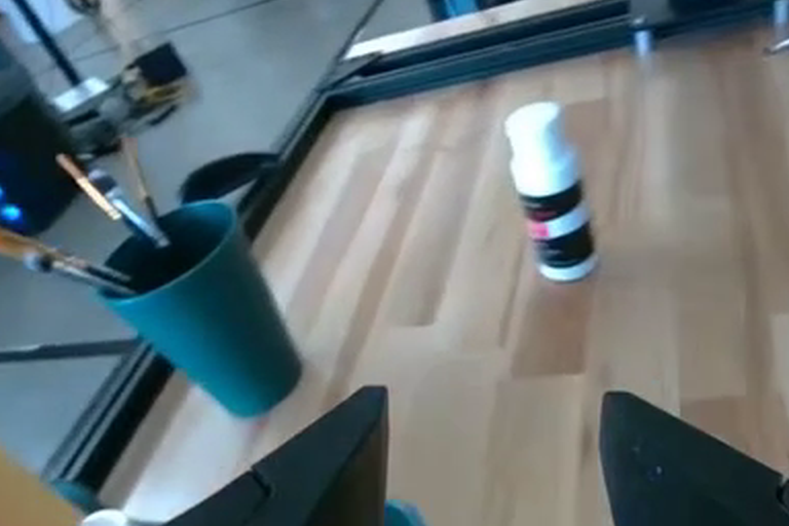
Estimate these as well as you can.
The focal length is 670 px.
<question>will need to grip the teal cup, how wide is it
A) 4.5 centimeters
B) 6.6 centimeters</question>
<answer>B</answer>
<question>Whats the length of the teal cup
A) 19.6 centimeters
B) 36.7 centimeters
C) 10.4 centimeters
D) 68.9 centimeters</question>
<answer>C</answer>
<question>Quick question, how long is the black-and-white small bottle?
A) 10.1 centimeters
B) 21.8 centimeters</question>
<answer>A</answer>
